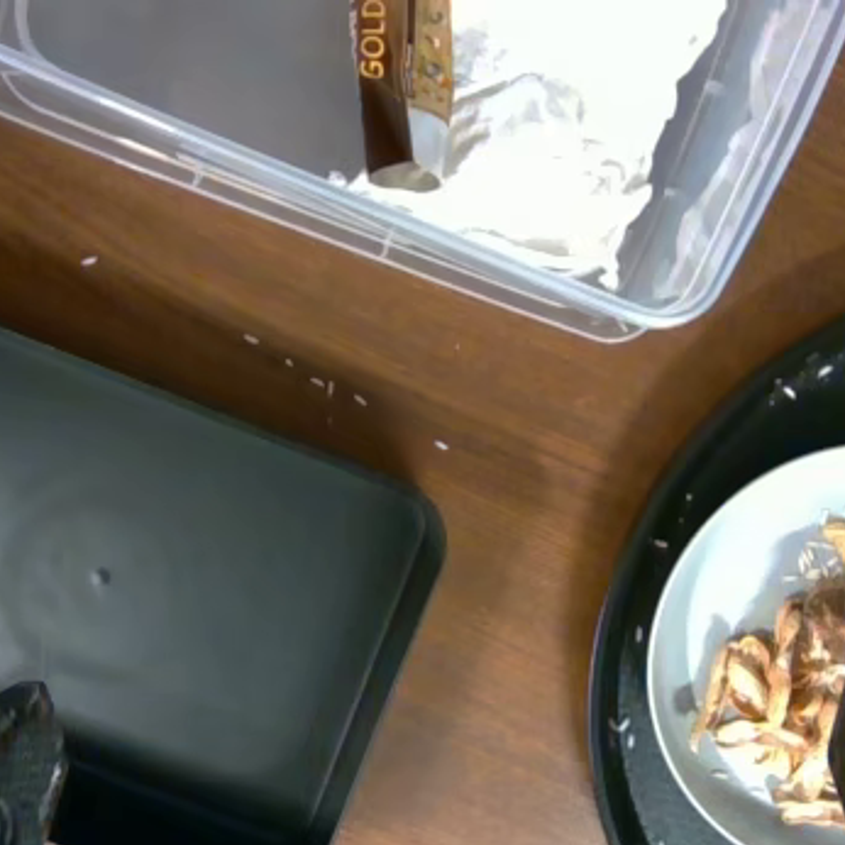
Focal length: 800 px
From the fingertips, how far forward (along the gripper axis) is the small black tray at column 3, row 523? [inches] Still 8.8 in.
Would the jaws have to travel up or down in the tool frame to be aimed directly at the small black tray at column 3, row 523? You'd move down.
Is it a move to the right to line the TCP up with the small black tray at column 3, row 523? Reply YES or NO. NO
